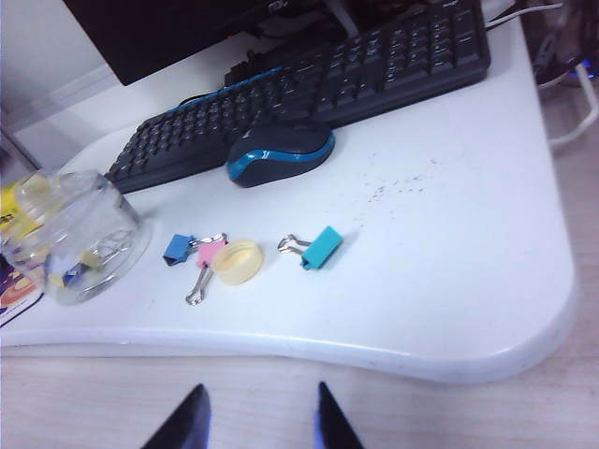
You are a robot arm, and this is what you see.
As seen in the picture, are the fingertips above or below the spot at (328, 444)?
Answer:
In the picture, the fingertips are above the spot at (328, 444).
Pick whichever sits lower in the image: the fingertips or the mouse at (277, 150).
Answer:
The fingertips are lower in the image.
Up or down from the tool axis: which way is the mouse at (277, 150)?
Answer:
Move down.
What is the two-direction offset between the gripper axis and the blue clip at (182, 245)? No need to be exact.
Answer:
Go 4in to the left and 4in down.
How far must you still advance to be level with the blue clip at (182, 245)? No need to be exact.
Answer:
Estimated 8in.
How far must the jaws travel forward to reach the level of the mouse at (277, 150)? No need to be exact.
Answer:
About 10in.
